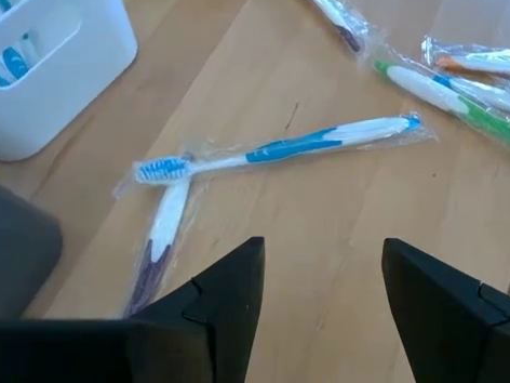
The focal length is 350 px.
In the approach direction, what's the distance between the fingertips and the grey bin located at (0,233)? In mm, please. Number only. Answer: 45
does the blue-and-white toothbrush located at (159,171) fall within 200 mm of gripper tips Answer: Yes
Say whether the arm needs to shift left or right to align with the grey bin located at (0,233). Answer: left
